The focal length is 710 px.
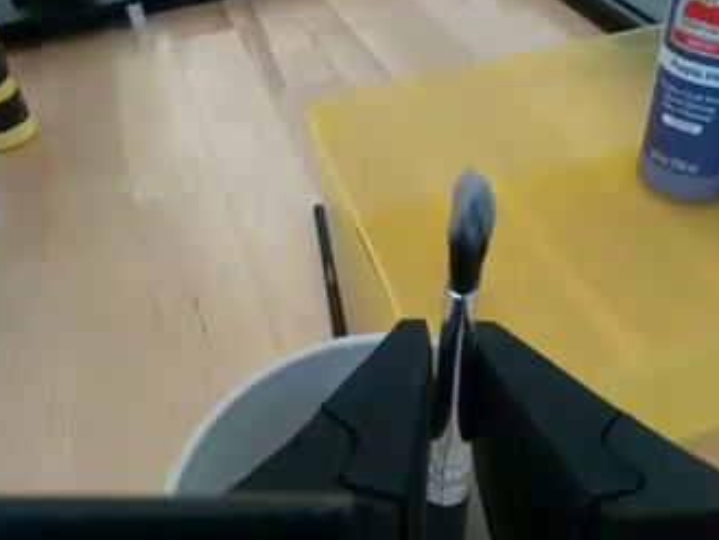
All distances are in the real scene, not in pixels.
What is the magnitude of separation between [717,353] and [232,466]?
0.148 meters

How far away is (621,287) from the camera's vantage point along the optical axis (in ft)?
1.028

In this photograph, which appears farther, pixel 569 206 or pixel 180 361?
pixel 569 206

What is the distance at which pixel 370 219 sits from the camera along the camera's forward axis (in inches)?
14.23

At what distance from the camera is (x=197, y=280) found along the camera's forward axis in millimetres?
340

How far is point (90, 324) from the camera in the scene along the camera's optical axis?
12.76 inches

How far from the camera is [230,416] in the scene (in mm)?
153

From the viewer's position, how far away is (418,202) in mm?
367

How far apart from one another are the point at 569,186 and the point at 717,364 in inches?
6.53

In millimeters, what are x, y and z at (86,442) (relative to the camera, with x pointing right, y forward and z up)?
(-104, 280, -66)

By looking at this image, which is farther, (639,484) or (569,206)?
(569,206)

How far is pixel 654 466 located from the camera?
6.3cm

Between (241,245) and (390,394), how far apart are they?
0.282 meters

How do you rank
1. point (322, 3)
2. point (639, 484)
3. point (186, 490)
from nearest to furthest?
point (639, 484), point (186, 490), point (322, 3)

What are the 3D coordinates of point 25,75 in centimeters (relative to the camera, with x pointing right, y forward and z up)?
(-23.6, 50.3, 13.8)

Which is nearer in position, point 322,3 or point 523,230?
point 523,230

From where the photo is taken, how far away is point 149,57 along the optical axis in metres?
0.509

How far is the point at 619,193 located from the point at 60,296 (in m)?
0.280

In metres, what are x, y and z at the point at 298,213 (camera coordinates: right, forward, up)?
(-0.031, 0.369, 0.030)

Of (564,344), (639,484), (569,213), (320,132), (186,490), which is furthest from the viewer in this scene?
(569,213)

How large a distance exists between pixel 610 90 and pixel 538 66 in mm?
47

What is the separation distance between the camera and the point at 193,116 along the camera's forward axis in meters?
0.444

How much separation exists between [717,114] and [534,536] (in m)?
0.292
